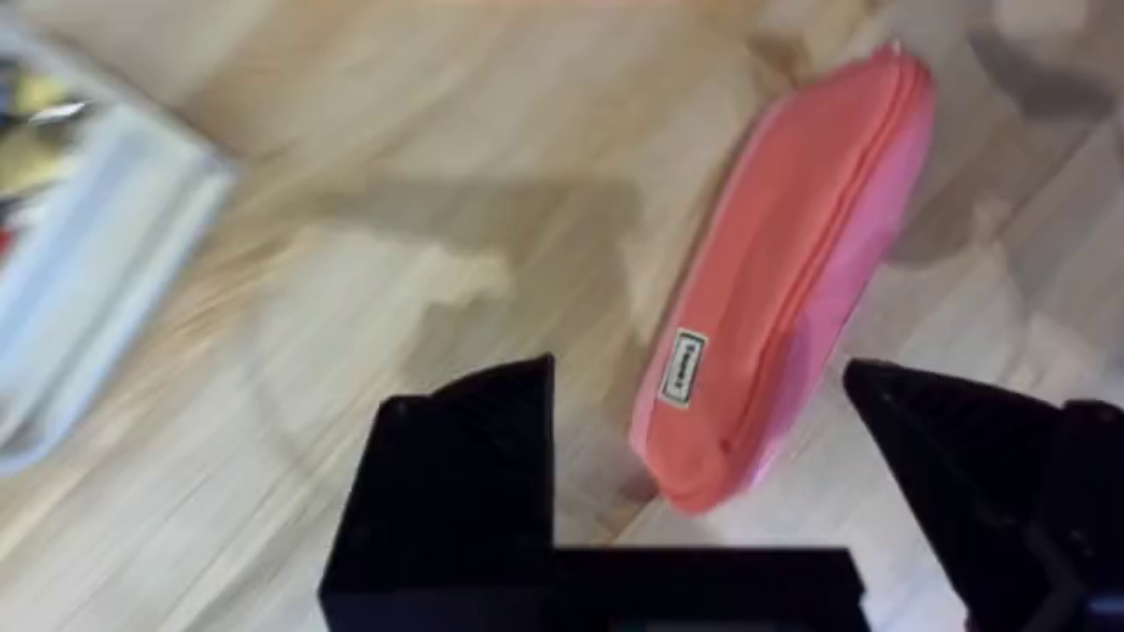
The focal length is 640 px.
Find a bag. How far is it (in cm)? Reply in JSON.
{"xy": [810, 211], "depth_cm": 27.2}
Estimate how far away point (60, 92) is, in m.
0.29
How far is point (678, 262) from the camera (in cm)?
34.9
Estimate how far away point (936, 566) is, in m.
0.38
